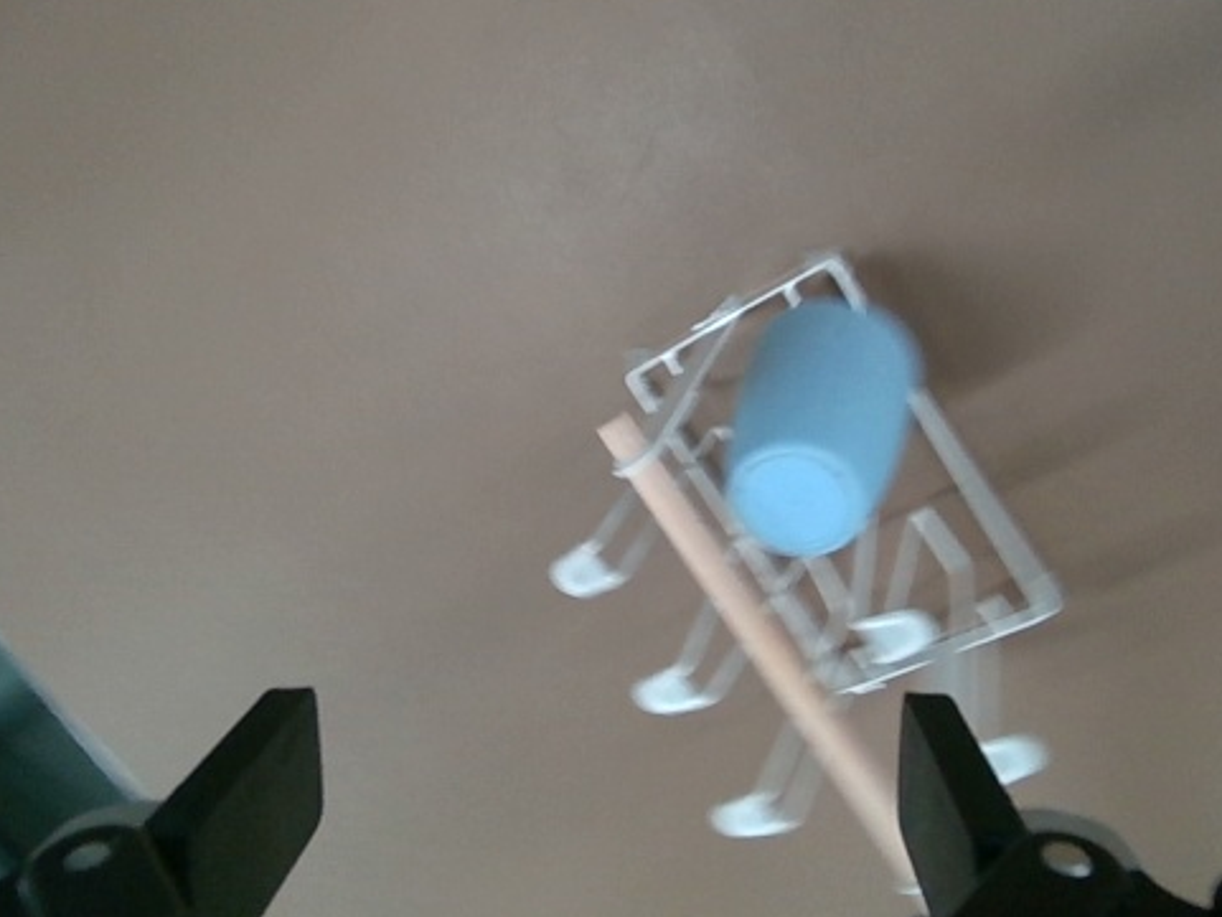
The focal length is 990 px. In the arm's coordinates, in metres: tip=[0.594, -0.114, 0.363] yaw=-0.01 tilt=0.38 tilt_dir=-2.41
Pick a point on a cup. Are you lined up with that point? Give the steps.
Cup: at (816, 422)
Where the gripper would land: (853, 267)
Error right in the picture ≈ 0.003 m
Error up in the picture ≈ -0.026 m
Picture right, in the arm's axes = (cos(yaw), sin(yaw)) = (cos(-0.01), sin(-0.01)) = (1.000, -0.010)
Picture up, in the arm's axes = (-sin(yaw), cos(yaw)) = (0.010, 1.000)
Move = error right · picture right + error up · picture up = 0.003 · (1.000, -0.010) + (-0.026) · (0.010, 1.000) = (0.003, -0.026) m
Target = tip + move = (0.594, -0.114) + (0.003, -0.026) = (0.597, -0.140) m
Distance to move = √(0.003² + (-0.026)²) = 0.026 m
Lined up (within 0.02 m)? 0.026 ≥ 0.02, so no
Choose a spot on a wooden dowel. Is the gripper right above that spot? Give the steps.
Wooden dowel: at (765, 646)
Where the gripper would land: (853, 267)
Error right in the picture ≈ -0.011 m
Error up in the picture ≈ -0.111 m
Picture right, in the arm's axes = (cos(yaw), sin(yaw)) = (cos(-0.01), sin(-0.01)) = (1.000, -0.010)
Picture up, in the arm's axes = (-sin(yaw), cos(yaw)) = (0.010, 1.000)
Move = error right · picture right + error up · picture up = -0.011 · (1.000, -0.010) + (-0.111) · (0.010, 1.000) = (-0.012, -0.111) m
Target = tip + move = (0.594, -0.114) + (-0.012, -0.111) = (0.582, -0.225) m
Distance to move = √((-0.012)² + (-0.111)²) = 0.112 m
Lined up (within 0.02 m)? 0.112 ≥ 0.02, so no
